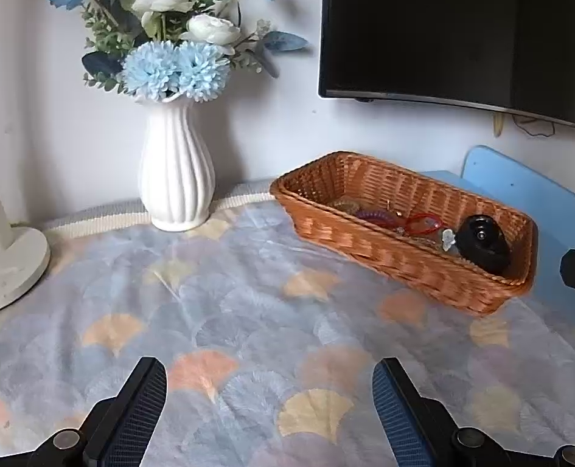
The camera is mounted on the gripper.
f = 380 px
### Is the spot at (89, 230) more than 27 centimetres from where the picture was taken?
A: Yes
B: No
A

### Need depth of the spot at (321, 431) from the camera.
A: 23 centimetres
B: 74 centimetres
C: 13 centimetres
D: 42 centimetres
A

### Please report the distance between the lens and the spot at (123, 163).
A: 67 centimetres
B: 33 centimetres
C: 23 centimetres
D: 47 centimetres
D

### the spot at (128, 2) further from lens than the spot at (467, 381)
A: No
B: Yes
B

